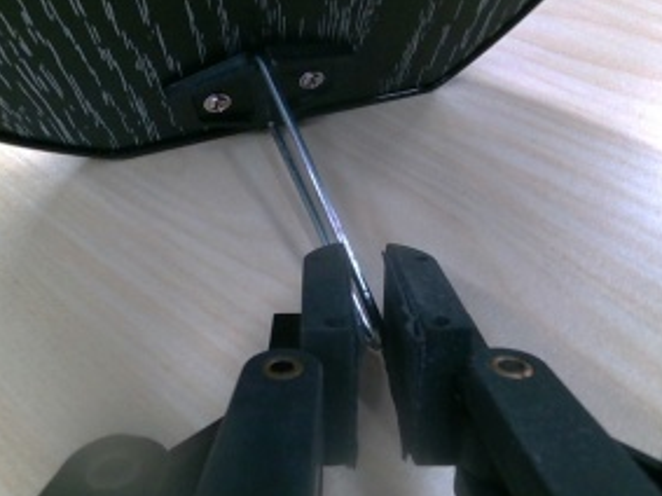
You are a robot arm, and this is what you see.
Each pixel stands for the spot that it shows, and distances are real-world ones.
- Euclidean the point at [12, 221]–the point at [108, 69]: 5.4 centimeters
- the point at [567, 99] distance from viewpoint: 16.0 centimeters
- Euclidean the point at [359, 417]–the point at [602, 174]: 9.8 centimeters
- the point at [352, 253] vs the point at [602, 174] nearer camera: the point at [352, 253]
- the point at [359, 417] depth from viewpoint: 10.3 centimeters
- the point at [567, 99] to the point at [352, 253] straight line: 9.4 centimeters
- measured depth of the point at [616, 319]: 11.9 centimeters
- sensor-to-point at [12, 221] distance: 13.1 centimeters
